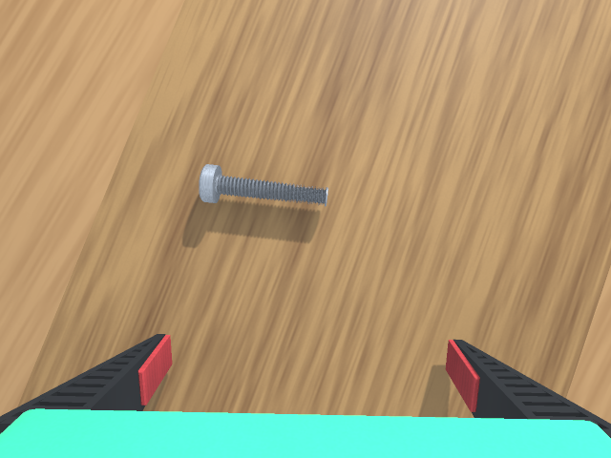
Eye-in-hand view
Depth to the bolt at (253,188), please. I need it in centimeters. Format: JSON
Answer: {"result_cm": 15.4}
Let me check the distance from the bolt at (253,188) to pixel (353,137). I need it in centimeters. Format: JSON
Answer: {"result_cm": 4.8}
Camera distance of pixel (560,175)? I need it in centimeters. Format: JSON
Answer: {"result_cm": 16.3}
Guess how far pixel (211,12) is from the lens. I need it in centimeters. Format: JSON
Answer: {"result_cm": 16.9}
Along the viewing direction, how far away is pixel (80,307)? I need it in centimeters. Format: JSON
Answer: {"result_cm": 16.2}
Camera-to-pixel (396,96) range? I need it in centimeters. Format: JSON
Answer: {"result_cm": 16.6}
